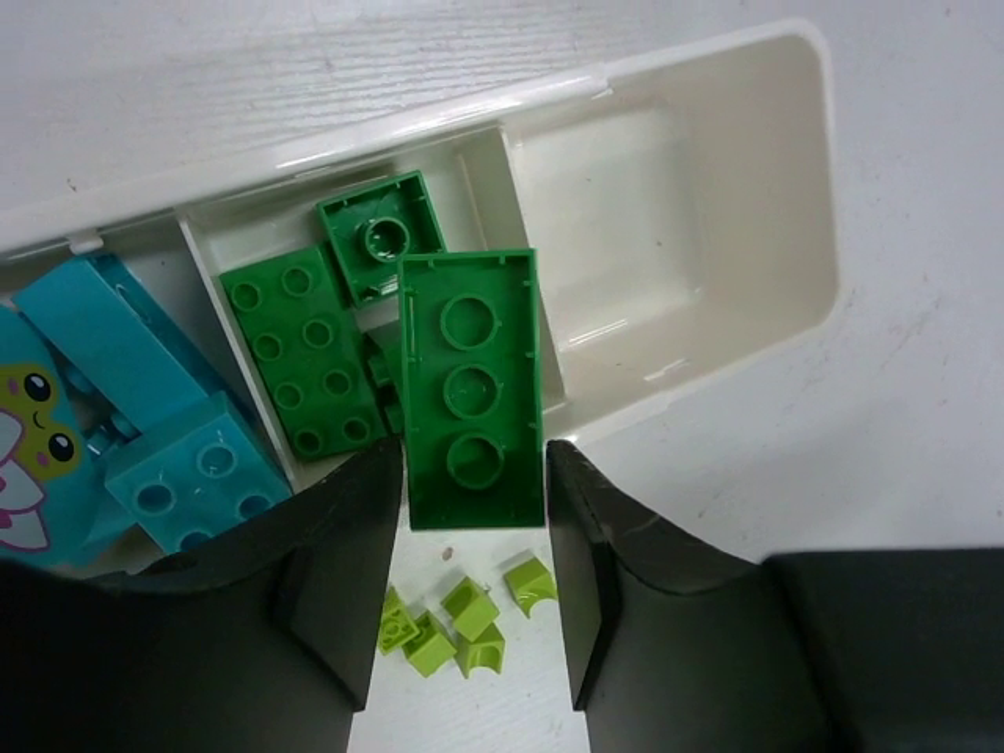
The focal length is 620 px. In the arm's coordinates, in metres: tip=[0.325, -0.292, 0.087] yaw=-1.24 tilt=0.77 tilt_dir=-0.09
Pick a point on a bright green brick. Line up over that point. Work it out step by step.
Bright green brick: at (472, 611)
Where the gripper would land: (481, 452)
Error right in the image ≈ 0.018 m
Error up in the image ≈ -0.086 m
Image right, in the arm's axes = (cos(yaw), sin(yaw)) = (cos(-1.24), sin(-1.24)) = (0.325, -0.946)
Image up, in the arm's axes = (-sin(yaw), cos(yaw)) = (0.946, 0.325)
Move = error right * image right + error up * image up = 0.018 * (0.325, -0.946) + (-0.086) * (0.946, 0.325) = (-0.076, -0.045) m
New position = tip + move = (0.325, -0.292) + (-0.076, -0.045) = (0.249, -0.337) m
Distance to move = sqrt((-0.076)^2 + (-0.045)^2) = 0.088 m
Lined up to begin with (within 0.02 m)? 0.088 >= 0.02, so no
